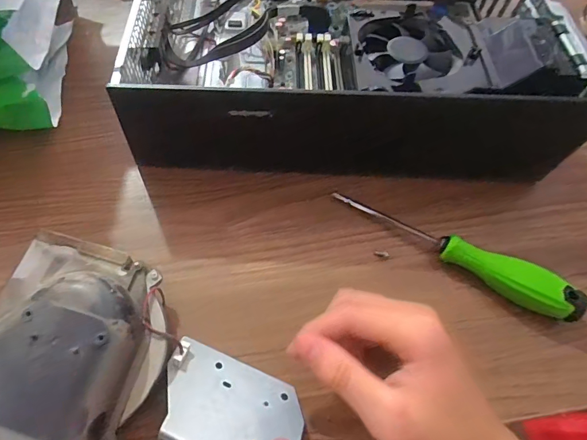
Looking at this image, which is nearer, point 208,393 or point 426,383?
point 426,383

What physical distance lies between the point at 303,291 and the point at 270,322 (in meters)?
0.035

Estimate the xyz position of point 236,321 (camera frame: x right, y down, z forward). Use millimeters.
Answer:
(-45, 75, 309)

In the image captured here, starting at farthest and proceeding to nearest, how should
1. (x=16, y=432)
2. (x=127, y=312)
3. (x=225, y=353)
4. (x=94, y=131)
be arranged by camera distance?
1. (x=94, y=131)
2. (x=225, y=353)
3. (x=127, y=312)
4. (x=16, y=432)

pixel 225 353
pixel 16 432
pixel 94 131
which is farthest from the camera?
pixel 94 131

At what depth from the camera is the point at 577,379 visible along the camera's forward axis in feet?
1.057

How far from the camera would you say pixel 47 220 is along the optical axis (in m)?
0.325

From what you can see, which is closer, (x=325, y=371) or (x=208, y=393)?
(x=325, y=371)

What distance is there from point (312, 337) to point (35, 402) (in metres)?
0.156

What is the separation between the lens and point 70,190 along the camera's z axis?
1.127ft

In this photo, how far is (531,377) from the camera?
12.50 inches

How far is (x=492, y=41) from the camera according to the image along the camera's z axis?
36.3 centimetres

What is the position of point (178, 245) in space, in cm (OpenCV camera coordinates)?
(-9.7, 2.1, 32.7)

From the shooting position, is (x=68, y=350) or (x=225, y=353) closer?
(x=68, y=350)

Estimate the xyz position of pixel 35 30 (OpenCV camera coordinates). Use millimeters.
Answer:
(-253, -185, 346)

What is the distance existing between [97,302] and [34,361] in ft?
0.147

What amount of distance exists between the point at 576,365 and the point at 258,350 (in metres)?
0.223

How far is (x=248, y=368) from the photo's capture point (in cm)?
29.1

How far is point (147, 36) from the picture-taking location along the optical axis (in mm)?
351

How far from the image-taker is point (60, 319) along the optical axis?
0.228m

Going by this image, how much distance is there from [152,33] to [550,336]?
0.412m

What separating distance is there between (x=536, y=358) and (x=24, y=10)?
1.761 ft

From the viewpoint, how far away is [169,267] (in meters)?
0.317
